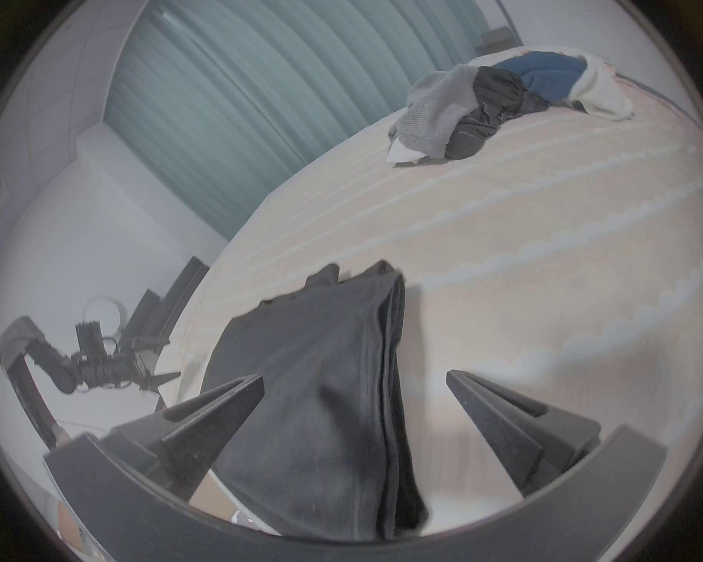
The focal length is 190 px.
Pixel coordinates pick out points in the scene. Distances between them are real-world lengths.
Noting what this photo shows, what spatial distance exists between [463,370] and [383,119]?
3.887 ft

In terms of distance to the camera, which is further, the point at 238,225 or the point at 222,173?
the point at 238,225

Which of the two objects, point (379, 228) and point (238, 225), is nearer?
point (379, 228)

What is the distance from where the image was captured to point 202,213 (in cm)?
195.9

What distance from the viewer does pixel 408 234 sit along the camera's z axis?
196mm

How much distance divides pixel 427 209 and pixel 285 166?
169.6cm

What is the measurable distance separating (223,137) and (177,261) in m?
1.453

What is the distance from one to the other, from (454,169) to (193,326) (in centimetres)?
76.3

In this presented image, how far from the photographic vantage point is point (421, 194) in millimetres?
225

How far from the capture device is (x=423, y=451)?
8.2cm

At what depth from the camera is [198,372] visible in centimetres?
29.8

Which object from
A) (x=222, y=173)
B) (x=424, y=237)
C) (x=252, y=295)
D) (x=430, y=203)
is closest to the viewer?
(x=424, y=237)

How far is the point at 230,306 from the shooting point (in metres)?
0.378

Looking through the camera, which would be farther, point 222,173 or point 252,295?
point 222,173

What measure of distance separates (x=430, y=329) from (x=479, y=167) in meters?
0.213

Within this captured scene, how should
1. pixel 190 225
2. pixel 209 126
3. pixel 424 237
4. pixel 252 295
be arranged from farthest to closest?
pixel 190 225 > pixel 209 126 > pixel 252 295 > pixel 424 237

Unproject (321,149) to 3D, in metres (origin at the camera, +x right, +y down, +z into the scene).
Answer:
(-0.232, -1.029, 1.335)

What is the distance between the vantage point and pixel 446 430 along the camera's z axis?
0.274 ft

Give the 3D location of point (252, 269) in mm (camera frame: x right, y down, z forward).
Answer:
(-232, -28, 426)

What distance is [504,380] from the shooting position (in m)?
0.082

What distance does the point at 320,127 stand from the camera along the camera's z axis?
1.199m

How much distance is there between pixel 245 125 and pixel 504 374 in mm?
1950

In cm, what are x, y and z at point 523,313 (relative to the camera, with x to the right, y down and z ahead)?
(10.6, 2.0, 9.4)
